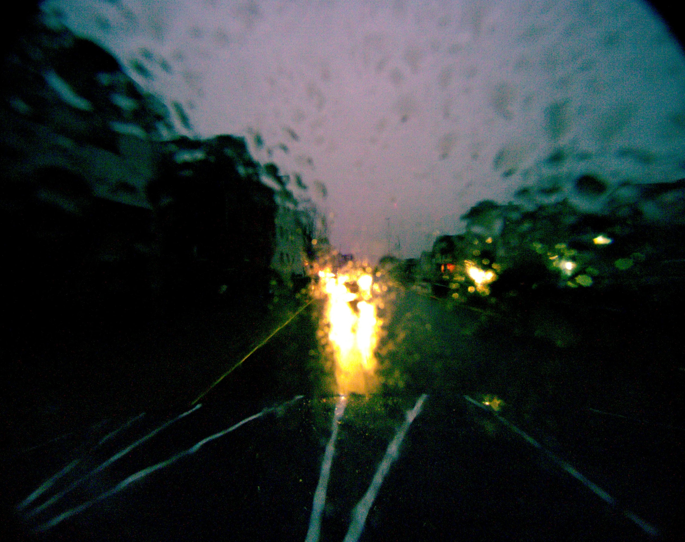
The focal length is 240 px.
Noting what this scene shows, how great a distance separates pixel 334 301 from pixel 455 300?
20.6 ft

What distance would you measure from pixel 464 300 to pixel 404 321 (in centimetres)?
435

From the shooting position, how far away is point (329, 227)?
22.0 meters

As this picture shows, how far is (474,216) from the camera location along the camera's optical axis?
43.5 m

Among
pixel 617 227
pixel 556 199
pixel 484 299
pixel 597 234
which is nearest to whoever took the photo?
pixel 556 199

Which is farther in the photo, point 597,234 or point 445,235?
point 445,235

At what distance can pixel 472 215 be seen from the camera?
44.7 m

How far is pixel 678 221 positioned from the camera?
15711 mm

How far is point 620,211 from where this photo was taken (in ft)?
58.3

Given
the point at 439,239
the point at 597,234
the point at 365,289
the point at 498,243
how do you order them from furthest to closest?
the point at 439,239
the point at 498,243
the point at 597,234
the point at 365,289

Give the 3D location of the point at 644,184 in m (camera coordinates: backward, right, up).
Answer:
(-18.66, 23.36, 6.88)

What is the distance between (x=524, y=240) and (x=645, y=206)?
12706 mm

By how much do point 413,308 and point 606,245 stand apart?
63.6ft

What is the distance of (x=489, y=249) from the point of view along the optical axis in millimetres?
39025

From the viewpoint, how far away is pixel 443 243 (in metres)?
76.0

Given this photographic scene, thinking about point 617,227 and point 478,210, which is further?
point 478,210

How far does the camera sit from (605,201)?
66.0ft

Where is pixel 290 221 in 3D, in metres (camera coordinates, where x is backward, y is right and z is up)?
(-27.38, -6.08, 5.90)

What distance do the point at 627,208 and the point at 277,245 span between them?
2745cm

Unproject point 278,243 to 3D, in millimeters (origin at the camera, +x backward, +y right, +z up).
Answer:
(-23407, -6320, 2977)

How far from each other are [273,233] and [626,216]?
27287 mm

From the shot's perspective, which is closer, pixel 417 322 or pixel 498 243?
pixel 417 322

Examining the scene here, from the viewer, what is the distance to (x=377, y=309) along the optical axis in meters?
10.4
